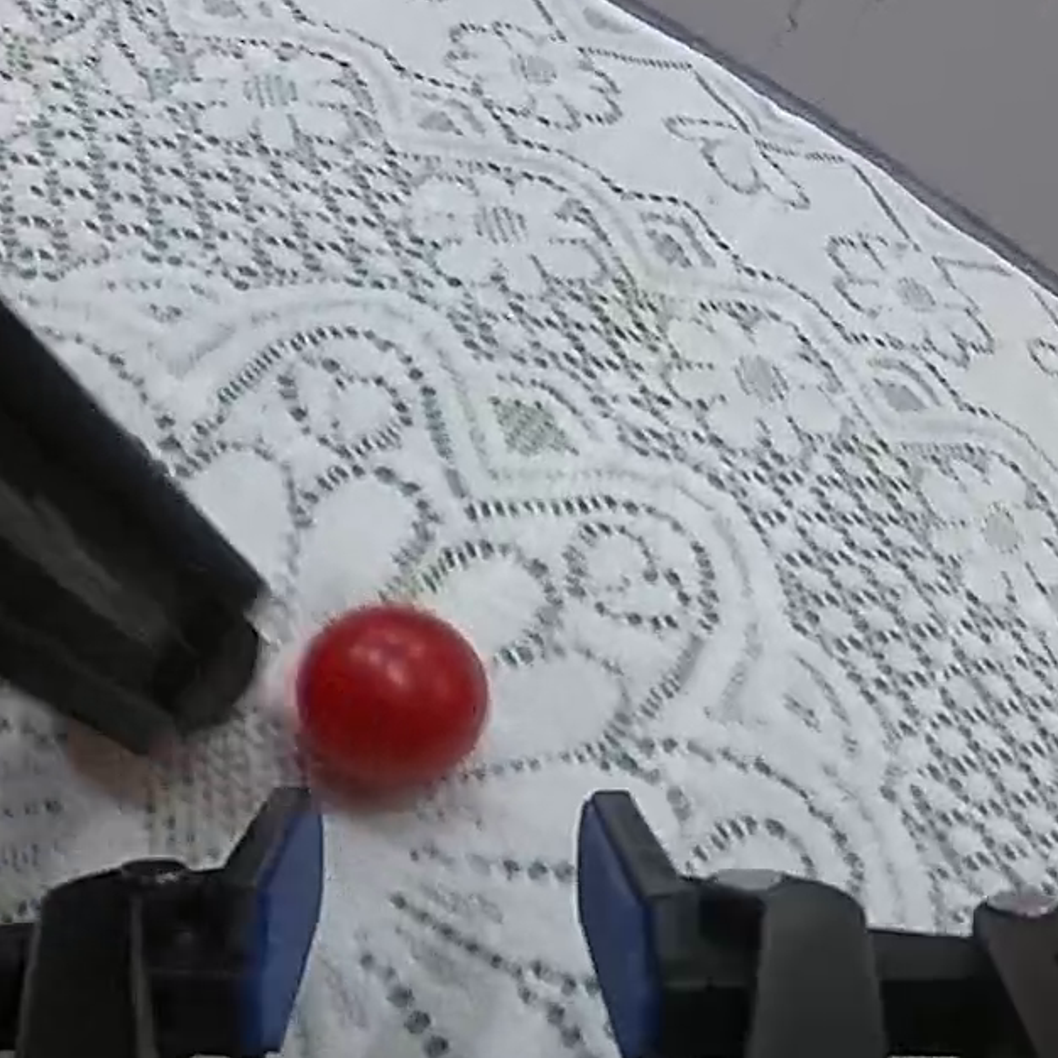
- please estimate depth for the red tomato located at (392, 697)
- 19.0 centimetres or so.
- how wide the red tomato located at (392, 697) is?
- Best guess: 3.0 centimetres.
